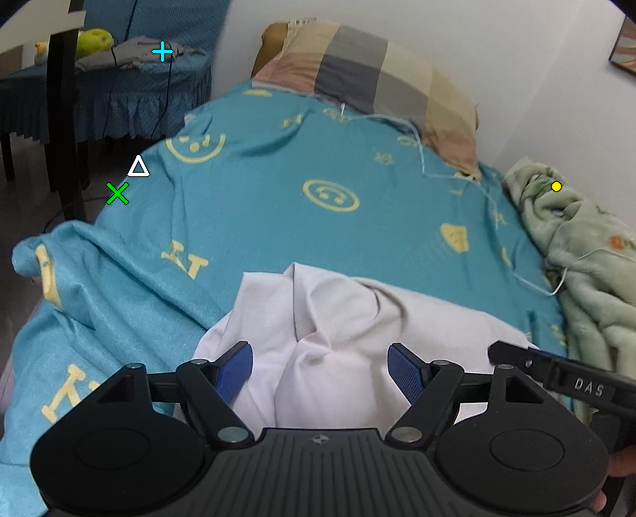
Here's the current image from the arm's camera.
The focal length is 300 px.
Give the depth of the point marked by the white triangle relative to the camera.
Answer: 298 mm.
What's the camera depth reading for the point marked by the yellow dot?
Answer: 598 mm.
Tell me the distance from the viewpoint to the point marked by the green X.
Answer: 282 mm.
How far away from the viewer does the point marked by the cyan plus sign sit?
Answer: 532 mm.
